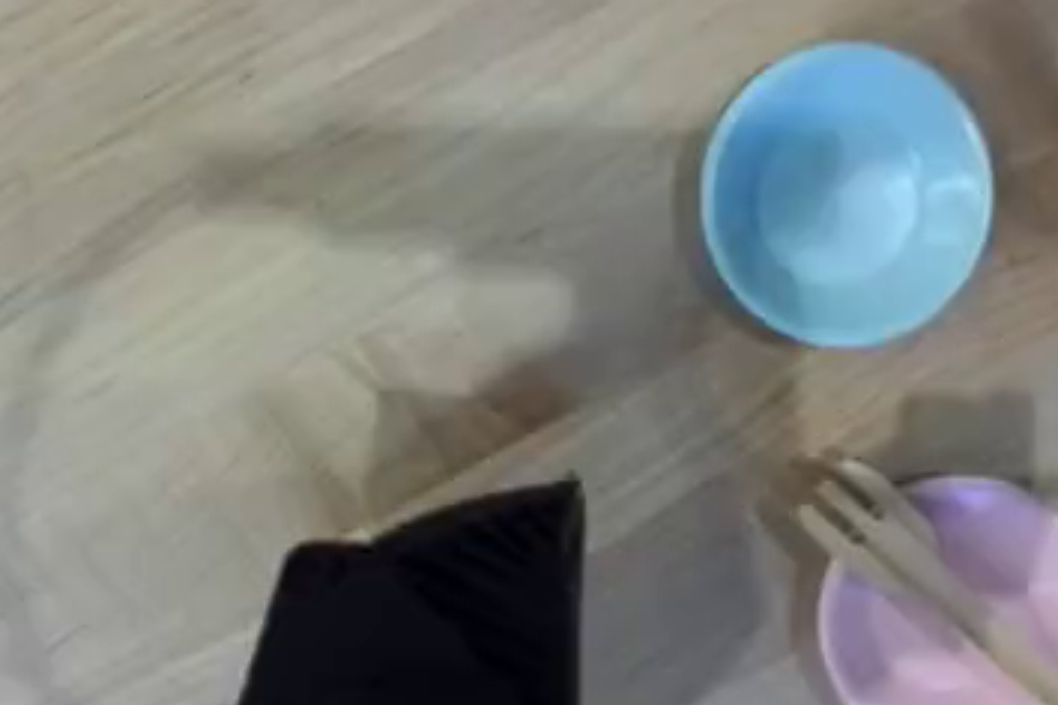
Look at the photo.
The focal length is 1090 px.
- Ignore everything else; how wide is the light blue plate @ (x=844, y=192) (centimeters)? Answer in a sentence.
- The physical width of the light blue plate @ (x=844, y=192) comes out to 8.0 centimeters.
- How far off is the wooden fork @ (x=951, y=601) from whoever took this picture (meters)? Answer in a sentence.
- The depth of the wooden fork @ (x=951, y=601) is 0.303 meters.
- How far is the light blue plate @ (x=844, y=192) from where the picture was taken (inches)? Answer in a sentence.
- Seen from the camera, the light blue plate @ (x=844, y=192) lies at a depth of 11.7 inches.
